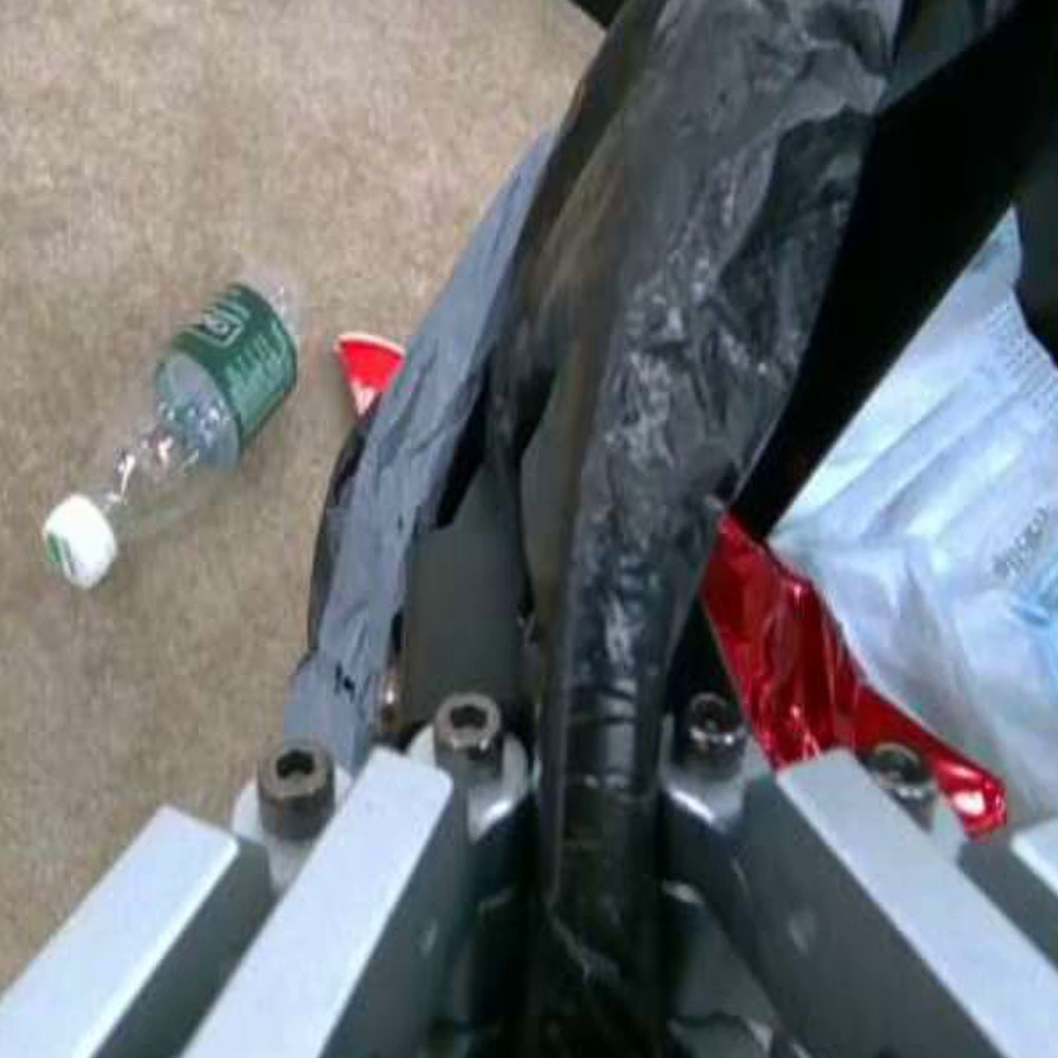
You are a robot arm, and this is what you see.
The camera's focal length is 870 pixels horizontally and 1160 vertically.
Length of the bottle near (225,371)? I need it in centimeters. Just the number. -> 21.5
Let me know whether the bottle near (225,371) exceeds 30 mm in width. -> Yes.
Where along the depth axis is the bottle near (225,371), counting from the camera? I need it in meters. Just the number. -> 0.456
